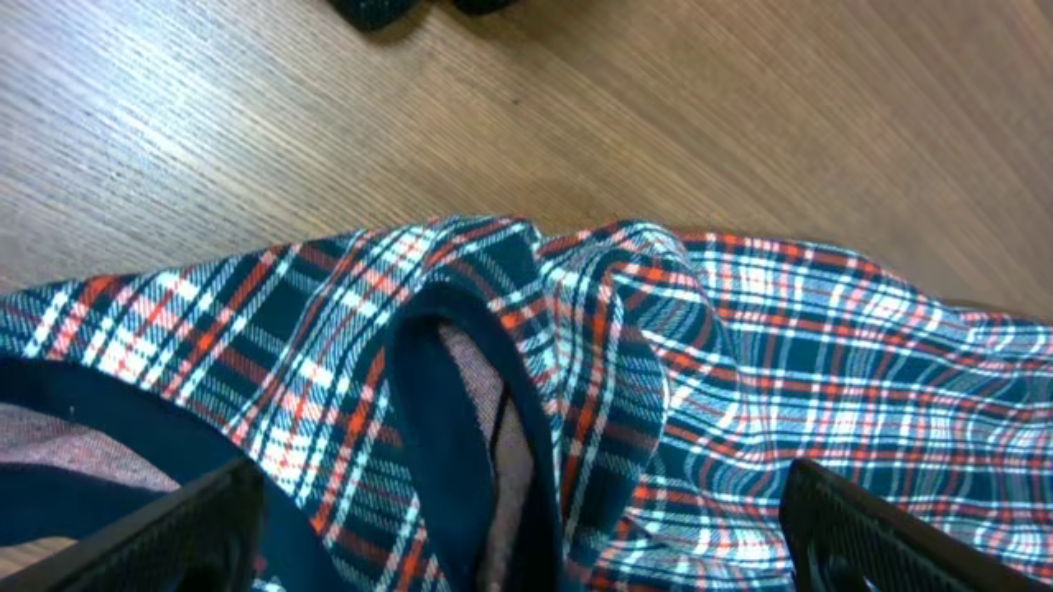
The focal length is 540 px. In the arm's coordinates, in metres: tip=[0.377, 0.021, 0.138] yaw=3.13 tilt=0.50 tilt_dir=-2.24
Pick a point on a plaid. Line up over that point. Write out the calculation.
Plaid: at (688, 364)
Going straight down, the gripper lands at: (445, 388)
Gap right in the picture: about 0.114 m
Gap up in the picture: about -0.005 m, after correcting for the viewing angle (in raw pixels, the point is above the landing spot)
Picture right, in the arm's axes = (cos(yaw), sin(yaw)) = (cos(3.13), sin(3.13)) = (-1.000, 0.012)
Picture up, in the arm's axes = (-sin(yaw), cos(yaw)) = (-0.012, -1.000)
Move = gap right * picture right + gap up * picture up = 0.114 * (-1.000, 0.012) + (-0.005) * (-0.012, -1.000) = (-0.114, 0.006) m
Goal = tip + move = (0.377, 0.021) + (-0.114, 0.006) = (0.263, 0.027) m
Distance to move = sqrt((-0.114)^2 + 0.006^2) = 0.114 m
Lined up before moving (within 0.02 m)? 0.114 >= 0.02, so no
